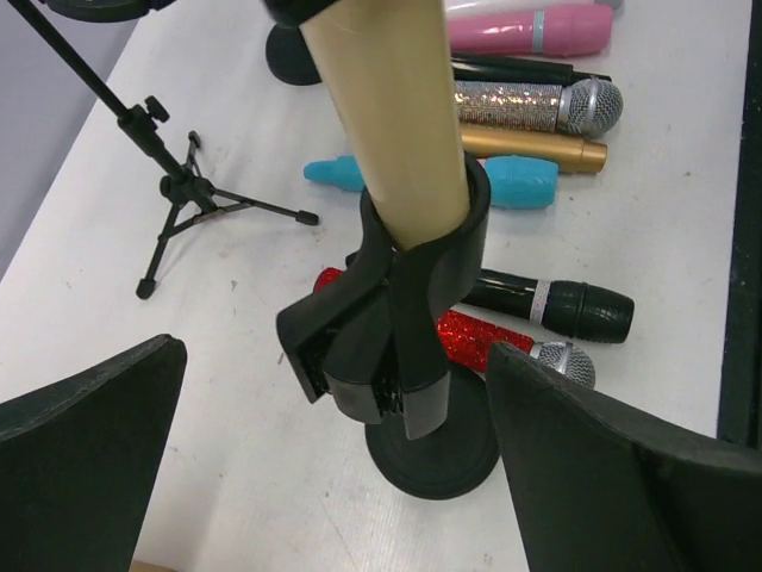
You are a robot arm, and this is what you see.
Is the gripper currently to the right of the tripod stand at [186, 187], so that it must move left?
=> yes
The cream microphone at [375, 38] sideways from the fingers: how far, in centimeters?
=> The left/right displacement of the cream microphone at [375, 38] relative to the tool tip is 1.0 cm to the right.
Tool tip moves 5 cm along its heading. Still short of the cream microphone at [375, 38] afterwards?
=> no
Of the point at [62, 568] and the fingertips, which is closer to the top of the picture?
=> The fingertips are nearer the top of the picture than the point at [62, 568].
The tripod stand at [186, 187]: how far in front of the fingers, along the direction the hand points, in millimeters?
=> The forward offset of the tripod stand at [186, 187] from the gripper's fingertips along the approach axis is 291 mm.
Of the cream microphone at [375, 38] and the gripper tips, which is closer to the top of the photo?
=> The cream microphone at [375, 38] is nearer the top of the photo than the gripper tips.
